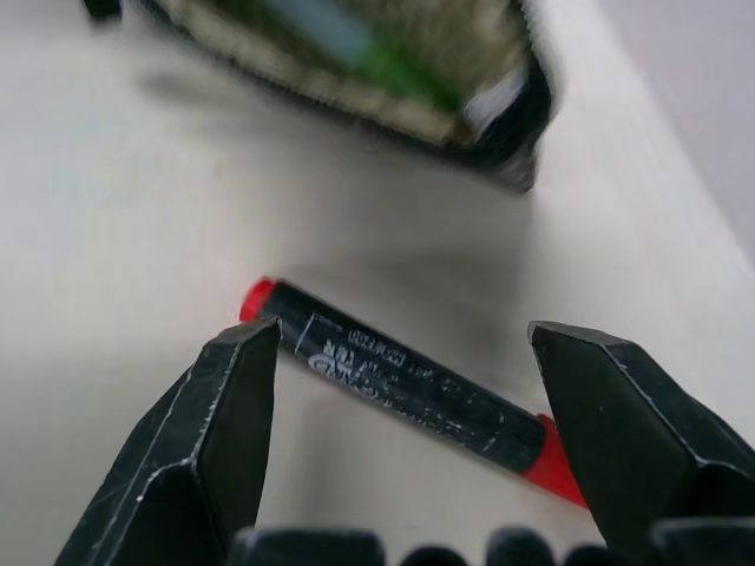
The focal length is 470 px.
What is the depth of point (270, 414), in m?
0.092
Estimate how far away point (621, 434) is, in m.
0.070
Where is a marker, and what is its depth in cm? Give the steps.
Position in the image: (408, 384)
Edge pixels: (406, 420), (435, 362)
Apparent size = √((435 - 406)² + (420 - 362)²) = 65 px
True size ≈ 2.0 cm
Depth = focal length × true size / apparent size = 470 × 2.0 / 65 = 14.5 cm
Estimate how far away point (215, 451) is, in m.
0.062
